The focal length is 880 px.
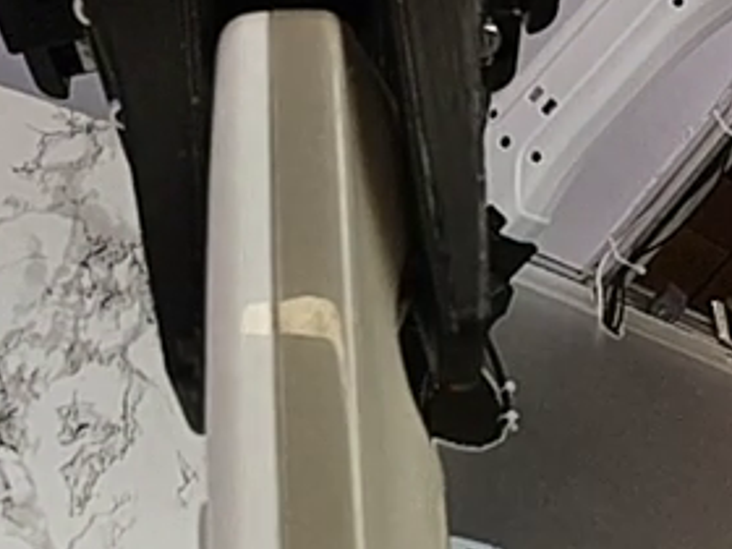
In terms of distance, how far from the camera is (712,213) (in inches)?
86.20

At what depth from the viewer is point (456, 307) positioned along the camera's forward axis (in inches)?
3.44

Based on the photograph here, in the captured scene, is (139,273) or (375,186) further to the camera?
(139,273)

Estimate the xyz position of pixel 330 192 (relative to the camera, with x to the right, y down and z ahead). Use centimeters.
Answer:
(-0.3, -0.8, 8.1)

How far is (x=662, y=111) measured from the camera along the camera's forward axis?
27.61 inches

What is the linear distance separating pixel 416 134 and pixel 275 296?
0.026 metres

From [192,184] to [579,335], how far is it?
0.675 metres

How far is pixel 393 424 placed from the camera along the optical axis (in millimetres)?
79

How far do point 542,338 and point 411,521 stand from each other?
24.97 inches

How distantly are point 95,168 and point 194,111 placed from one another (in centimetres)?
52.8

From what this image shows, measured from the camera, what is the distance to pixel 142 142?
0.091 meters

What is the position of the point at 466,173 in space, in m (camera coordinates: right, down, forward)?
(0.010, -0.010, 0.091)

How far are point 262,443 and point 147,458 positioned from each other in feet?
1.275

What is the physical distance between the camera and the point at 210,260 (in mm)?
81

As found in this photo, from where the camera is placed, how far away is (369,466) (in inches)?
2.82

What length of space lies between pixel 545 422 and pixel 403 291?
55.3 centimetres

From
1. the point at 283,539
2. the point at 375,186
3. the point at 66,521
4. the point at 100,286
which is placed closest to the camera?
the point at 283,539

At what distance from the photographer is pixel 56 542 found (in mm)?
376

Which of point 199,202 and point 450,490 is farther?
point 450,490

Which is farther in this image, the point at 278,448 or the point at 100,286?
the point at 100,286

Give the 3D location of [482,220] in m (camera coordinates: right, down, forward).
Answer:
(0.012, -0.006, 0.091)

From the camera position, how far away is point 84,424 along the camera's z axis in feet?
1.420

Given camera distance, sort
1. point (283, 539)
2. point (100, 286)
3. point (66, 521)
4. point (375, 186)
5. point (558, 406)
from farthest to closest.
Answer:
point (558, 406)
point (100, 286)
point (66, 521)
point (375, 186)
point (283, 539)
